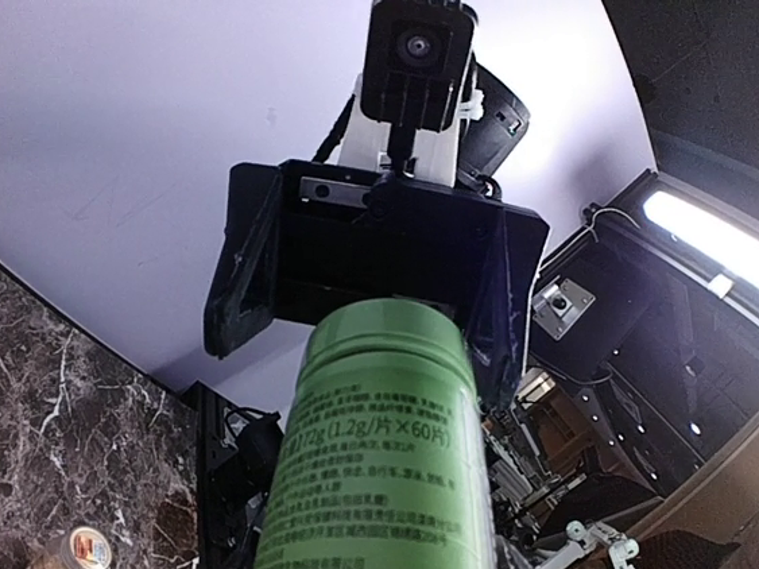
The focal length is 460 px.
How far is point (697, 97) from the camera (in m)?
2.316
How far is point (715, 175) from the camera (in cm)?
212.0
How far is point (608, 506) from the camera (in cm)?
228.7
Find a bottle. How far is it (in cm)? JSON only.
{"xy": [375, 553], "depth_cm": 6.5}
